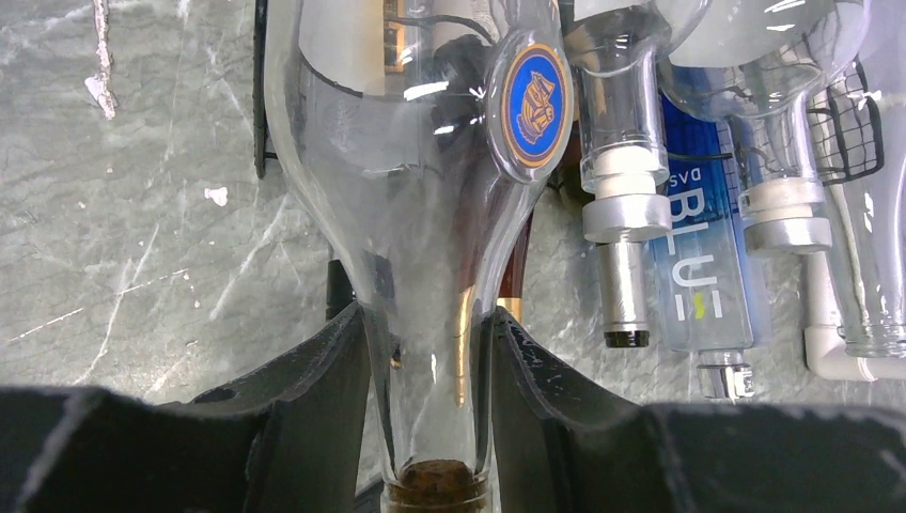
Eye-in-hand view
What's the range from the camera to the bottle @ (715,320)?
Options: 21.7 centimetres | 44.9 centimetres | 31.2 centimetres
31.2 centimetres
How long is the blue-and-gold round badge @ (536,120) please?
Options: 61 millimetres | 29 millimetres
29 millimetres
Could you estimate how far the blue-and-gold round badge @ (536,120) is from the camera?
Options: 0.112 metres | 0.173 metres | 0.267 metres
0.112 metres
